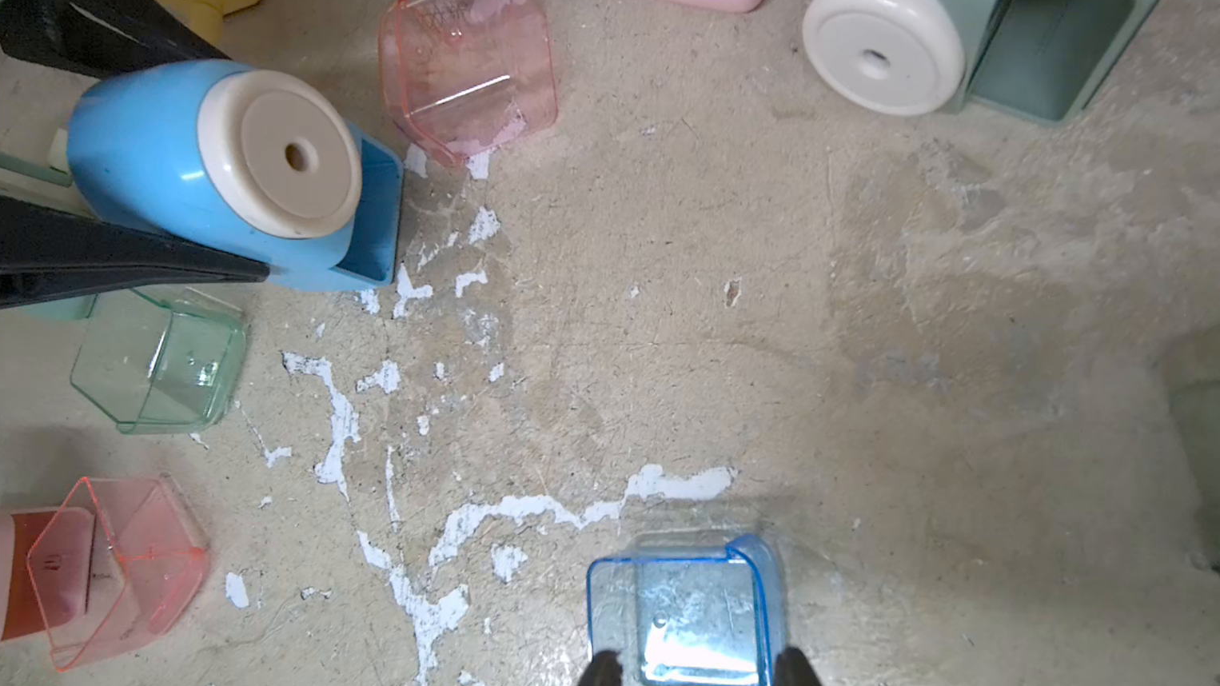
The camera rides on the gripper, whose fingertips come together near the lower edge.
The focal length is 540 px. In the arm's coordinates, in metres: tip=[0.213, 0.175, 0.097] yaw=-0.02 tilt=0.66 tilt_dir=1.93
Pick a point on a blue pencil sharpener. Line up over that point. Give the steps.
Blue pencil sharpener: at (213, 153)
Where the gripper would land: (767, 578)
Offset right in the picture ~ -0.151 m
Offset up in the picture ~ 0.119 m
Picture right, in the arm's axes = (cos(yaw), sin(yaw)) = (cos(-0.02), sin(-0.02)) = (1.000, -0.020)
Picture up, in the arm's axes = (-sin(yaw), cos(yaw)) = (0.020, 1.000)
Move = offset right * picture right + offset up * picture up = -0.151 * (1.000, -0.020) + 0.119 * (0.020, 1.000) = (-0.149, 0.122) m
New position = tip + move = (0.213, 0.175) + (-0.149, 0.122) = (0.064, 0.297) m
Distance to move = sqrt((-0.149)**2 + 0.122**2) = 0.193 m
Already lined up (within 0.02 m)? 0.193 >= 0.02, so no
